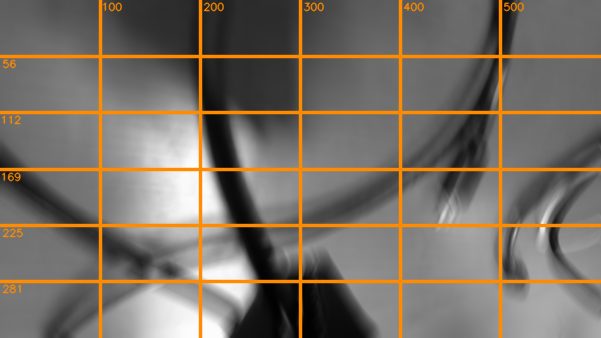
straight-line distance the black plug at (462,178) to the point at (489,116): 0.033m
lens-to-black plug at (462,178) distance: 0.155m
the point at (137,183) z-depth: 0.110m
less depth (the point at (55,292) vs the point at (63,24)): the point at (63,24)
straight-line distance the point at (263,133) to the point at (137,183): 0.049m
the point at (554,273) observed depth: 0.271m
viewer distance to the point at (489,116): 0.141m
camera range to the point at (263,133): 0.114m
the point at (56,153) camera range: 0.097m
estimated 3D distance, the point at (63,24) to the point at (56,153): 0.040m
